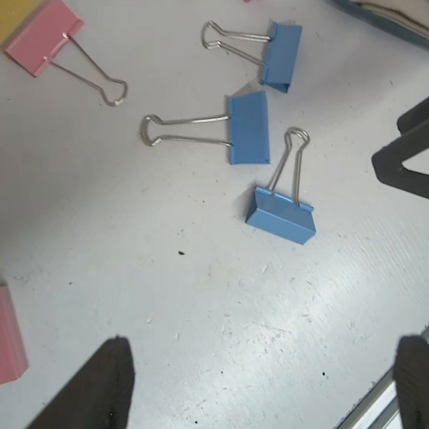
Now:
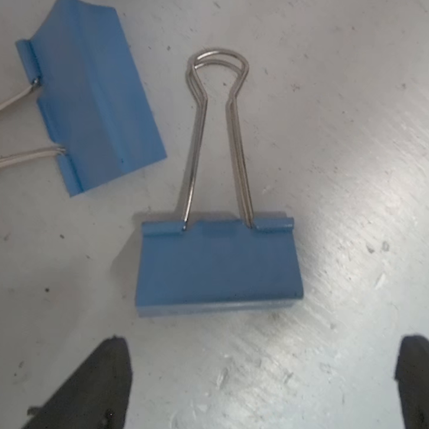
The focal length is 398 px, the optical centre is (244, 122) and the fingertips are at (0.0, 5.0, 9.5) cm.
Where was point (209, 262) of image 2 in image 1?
[279, 210]
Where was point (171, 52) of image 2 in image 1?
[281, 123]
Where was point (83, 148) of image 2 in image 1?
[238, 146]
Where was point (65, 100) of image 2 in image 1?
[237, 124]
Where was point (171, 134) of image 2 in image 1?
[273, 155]
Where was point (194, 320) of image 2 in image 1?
[260, 237]
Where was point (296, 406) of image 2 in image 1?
[292, 294]
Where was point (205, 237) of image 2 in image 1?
[278, 202]
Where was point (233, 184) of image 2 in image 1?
[292, 184]
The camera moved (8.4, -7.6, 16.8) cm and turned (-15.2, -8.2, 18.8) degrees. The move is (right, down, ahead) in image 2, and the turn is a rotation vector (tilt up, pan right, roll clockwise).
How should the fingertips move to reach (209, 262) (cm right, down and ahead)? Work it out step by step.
Same point in image 1: (279, 210)
Lens distortion: small
Corrected for the turn = (279, 210) rotated by (15.2, 8.2, -18.8) degrees = (345, 80)
Disparity in y = 80 - 262 = -182 px
Pixels from centre = 80 - 122 = -42 px
Depth = (focal length * move down - pixels from centre * move ahead) / disparity = (398 * (-7.6) - (-42) * 16.8) / (-182) = (-3024.8 - (-705.6)) / (-182) = -2319.2 / (-182) = 12.7 cm
Right of the camera ~ -1.1 cm
Down from the camera ~ 4.2 cm
From the fingertips = (right, down, depth) - fingertips = (-1.1, 4.2, 12.7) - (0.0, 5.0, 9.5) = (-1.1, -0.8, 3.2) cm
Would closing now pinch that exact spot? no
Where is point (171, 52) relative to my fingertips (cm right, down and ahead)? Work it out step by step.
Same point in image 1: (281, 123)
Lens distortion: small
Corrected for the turn = (281, 123) rotated by (15.2, 8.2, -18.8) degrees = (322, -7)
Disparity in x = 322 - 171 = 151 px
Pixels from centre = 322 - 244 = 78 px
Depth = (focal length * move right - pixels from centre * move ahead) / disparity = (398 * 8.4 - 78 * 16.8) / 151 = (3343.2 - 1310.4) / 151 = 2032.8 / 151 = 13.5 cm
Right of the camera ~ -2.5 cm
Down from the camera ~ -2.2 cm
From the fingertips = (right, down, depth) - fingertips = (-2.5, -2.2, 13.5) - (0.0, 5.0, 9.5) = (-2.5, -7.2, 4.0) cm
Would closing now pinch that exact spot? no
